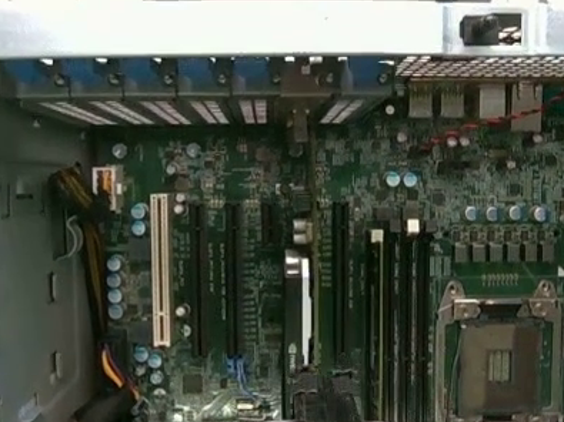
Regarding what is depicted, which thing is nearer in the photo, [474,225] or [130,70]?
[130,70]

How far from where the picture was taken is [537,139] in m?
0.317

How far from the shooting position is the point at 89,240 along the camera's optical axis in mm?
304

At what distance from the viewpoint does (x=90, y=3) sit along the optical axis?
17.1 cm

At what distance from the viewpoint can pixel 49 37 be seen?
17.2 cm

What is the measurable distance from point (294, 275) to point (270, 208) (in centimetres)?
7.0

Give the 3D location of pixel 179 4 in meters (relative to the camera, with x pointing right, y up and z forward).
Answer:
(-0.031, 0.063, 0.172)

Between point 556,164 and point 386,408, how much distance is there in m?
0.175

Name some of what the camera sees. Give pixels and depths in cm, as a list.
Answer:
- green board [480,180]: 32.8 cm
- square metal socket [500,365]: 33.1 cm
- thin pale strip [307,310]: 25.4 cm

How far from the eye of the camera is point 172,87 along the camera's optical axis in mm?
214

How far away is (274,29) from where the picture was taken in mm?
173

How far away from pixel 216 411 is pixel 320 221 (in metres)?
0.128

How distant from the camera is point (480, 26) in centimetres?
17.4

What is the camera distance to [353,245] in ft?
1.073

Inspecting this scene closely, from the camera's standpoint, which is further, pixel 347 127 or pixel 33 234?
pixel 347 127

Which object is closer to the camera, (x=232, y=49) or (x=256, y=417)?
(x=232, y=49)

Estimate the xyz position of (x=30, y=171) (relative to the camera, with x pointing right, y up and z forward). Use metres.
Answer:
(-0.109, 0.017, 0.246)

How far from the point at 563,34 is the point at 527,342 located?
0.213 m
